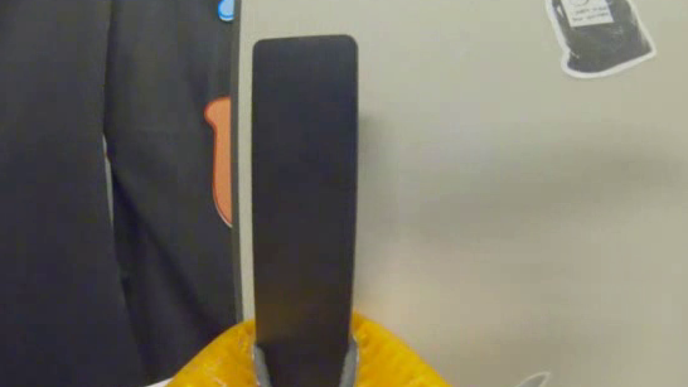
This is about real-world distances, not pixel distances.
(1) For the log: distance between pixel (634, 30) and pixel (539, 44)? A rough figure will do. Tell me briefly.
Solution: The distance of pixel (634, 30) from pixel (539, 44) is about 4 centimetres.
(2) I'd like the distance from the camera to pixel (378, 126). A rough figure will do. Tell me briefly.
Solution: The camera's distance to pixel (378, 126) comes out to 14 centimetres.
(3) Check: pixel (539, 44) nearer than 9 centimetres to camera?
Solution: No.
